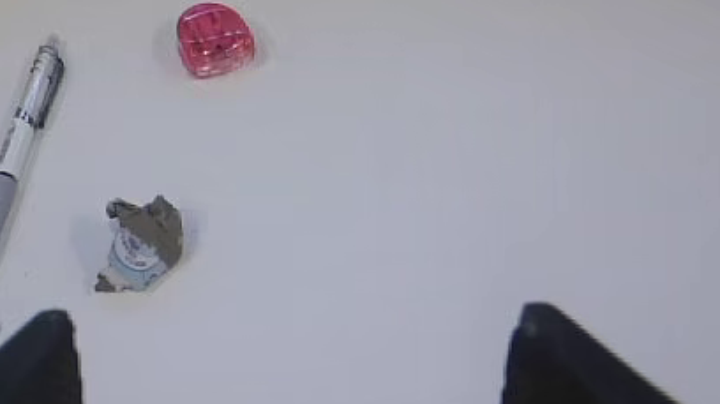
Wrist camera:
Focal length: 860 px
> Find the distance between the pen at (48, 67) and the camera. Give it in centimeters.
44.3
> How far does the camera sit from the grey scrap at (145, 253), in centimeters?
36.5
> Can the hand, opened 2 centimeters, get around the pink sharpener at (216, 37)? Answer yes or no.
No.
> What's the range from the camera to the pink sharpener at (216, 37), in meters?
0.448
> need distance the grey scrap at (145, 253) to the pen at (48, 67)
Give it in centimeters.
13.2
